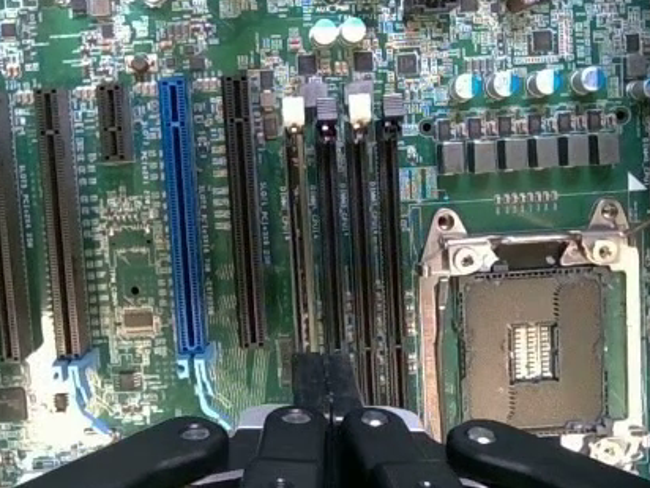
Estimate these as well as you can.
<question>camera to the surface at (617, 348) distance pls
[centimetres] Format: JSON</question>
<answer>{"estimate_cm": 22.7}</answer>
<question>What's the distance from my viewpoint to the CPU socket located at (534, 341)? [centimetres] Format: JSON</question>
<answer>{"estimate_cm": 22.4}</answer>
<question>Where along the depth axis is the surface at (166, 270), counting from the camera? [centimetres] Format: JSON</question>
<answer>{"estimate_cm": 21.3}</answer>
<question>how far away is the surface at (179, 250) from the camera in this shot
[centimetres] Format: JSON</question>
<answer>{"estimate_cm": 20.3}</answer>
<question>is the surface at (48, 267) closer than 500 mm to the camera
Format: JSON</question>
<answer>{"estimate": true}</answer>
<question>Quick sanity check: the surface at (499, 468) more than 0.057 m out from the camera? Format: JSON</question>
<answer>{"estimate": true}</answer>
